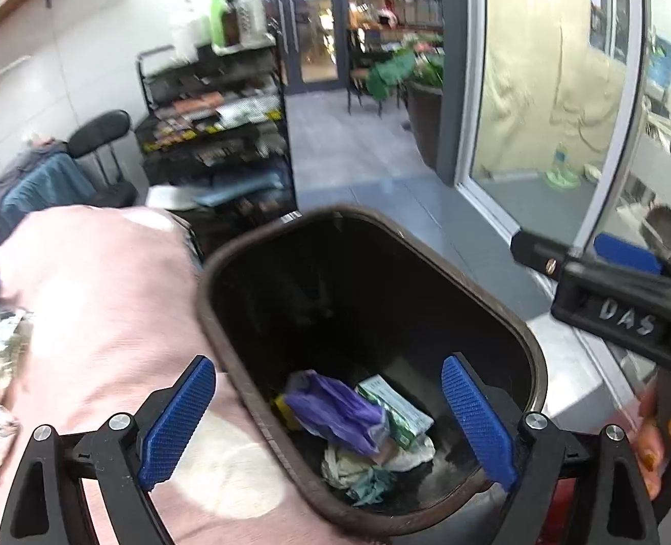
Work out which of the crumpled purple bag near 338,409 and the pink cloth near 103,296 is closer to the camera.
The pink cloth.
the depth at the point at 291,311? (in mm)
385mm.
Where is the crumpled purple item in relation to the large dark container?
The crumpled purple item is inside the dark container, near the bottom.
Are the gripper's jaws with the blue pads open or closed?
Wide open
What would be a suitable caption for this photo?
A gripper with blue pads reaches over a dark bin holding some rubbish in a tiled room.
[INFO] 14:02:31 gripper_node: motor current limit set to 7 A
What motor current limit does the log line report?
The log line reports a motor current limit of 7 A.
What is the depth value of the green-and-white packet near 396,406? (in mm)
409mm.
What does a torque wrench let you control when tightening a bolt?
It lets you control how much turning force is applied to the bolt.
